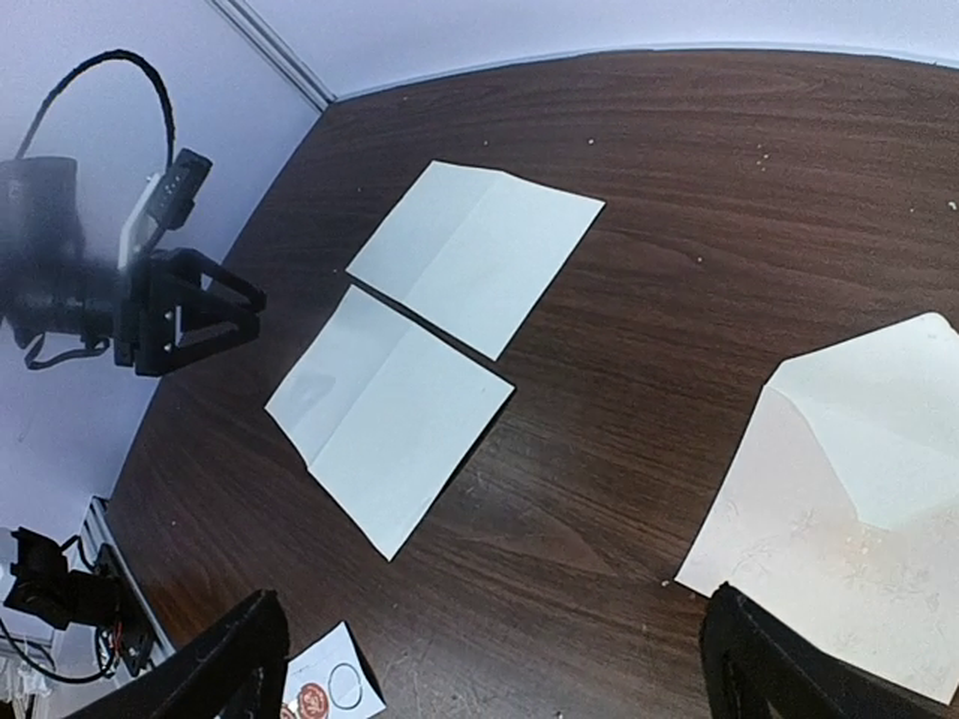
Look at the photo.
Suppose the picture were reflected as in a mirror. Where would the pinkish envelope near (854, 510) sit relative to the gripper, left or right? left
If this image loads line by line from the bottom up, which of the pinkish envelope near (854, 510) or the small white sticker strip near (330, 689) appears on screen first? the small white sticker strip
Scanning the photo from its right edge to its left, does the centre come after or before the small white sticker strip near (330, 689)? before
If one person said the pinkish envelope near (854, 510) is left of the small white sticker strip near (330, 689) and another said the small white sticker strip near (330, 689) is left of the pinkish envelope near (854, 510), which claim would be wrong, the second claim or the first claim? the first claim
